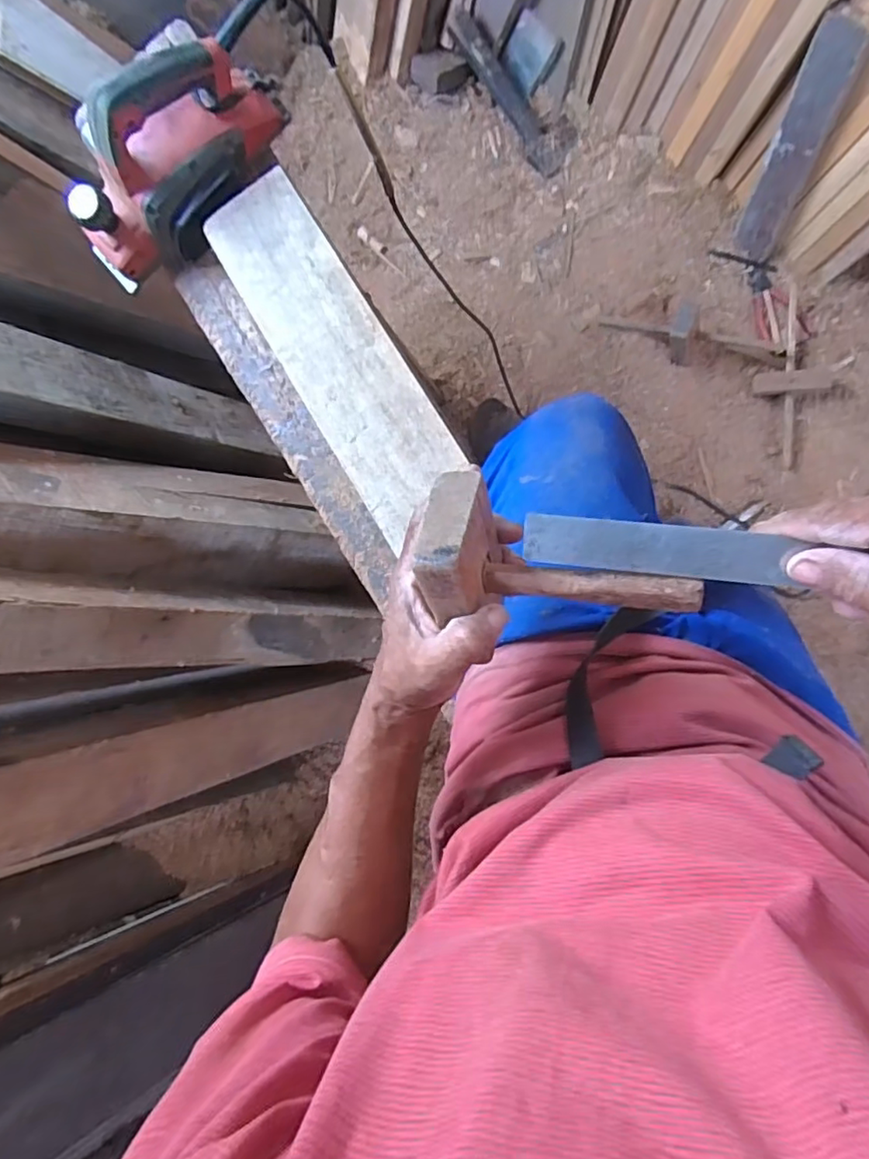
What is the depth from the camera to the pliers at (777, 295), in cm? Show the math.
Opposite edges: (765, 266), (778, 343)
Real span across the line of sight ~ 15.7 cm
Span in pixels = sqrt((778 - 765)**2 + (343 - 266)**2) = 78 px
Focal length ~ 600 px
Depth = focal length * real span / span in pixels = 600 * 15.7 / 78 = 120.8 cm
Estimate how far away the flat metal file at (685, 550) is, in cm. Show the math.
Opposite edges: (523, 523), (813, 547)
Real span across the line of sight ~ 15.9 cm
Span in pixels = sqrt((813 - 523)**2 + (547 - 523)**2) = 291 px
Depth = focal length * real span / span in pixels = 600 * 15.9 / 291 = 32.8 cm
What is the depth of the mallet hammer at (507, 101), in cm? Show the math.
Opposite edges: (451, 16), (556, 174)
Real span across the line of sight ~ 38.3 cm
Span in pixels = sqrt((556 - 451)**2 + (174 - 16)**2) = 190 px
Depth = focal length * real span / span in pixels = 600 * 38.3 / 190 = 120.9 cm
